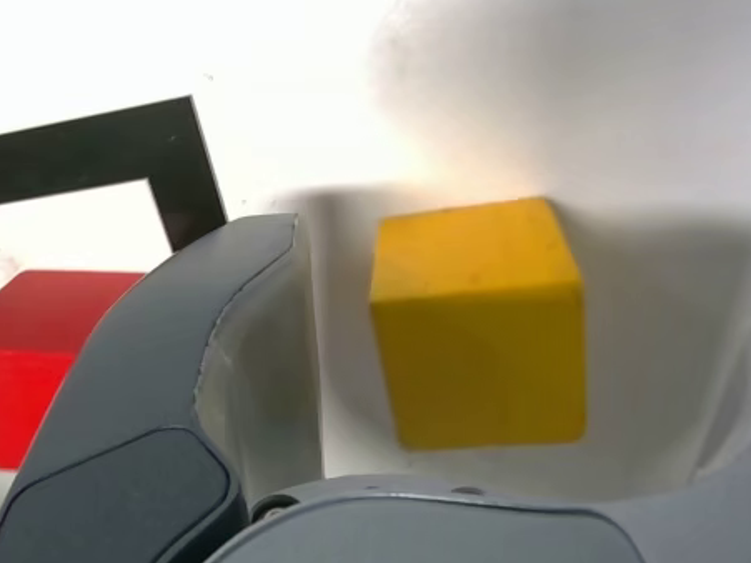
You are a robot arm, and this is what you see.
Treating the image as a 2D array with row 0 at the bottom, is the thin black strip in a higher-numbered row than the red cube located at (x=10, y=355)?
Yes
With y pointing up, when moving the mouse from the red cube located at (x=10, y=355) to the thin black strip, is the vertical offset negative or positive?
Positive
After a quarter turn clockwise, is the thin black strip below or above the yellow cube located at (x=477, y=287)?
Above
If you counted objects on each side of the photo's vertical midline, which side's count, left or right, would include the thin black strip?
Left
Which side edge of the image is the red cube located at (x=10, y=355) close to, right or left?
Left
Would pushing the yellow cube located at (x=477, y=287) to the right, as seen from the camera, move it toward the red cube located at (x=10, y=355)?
No
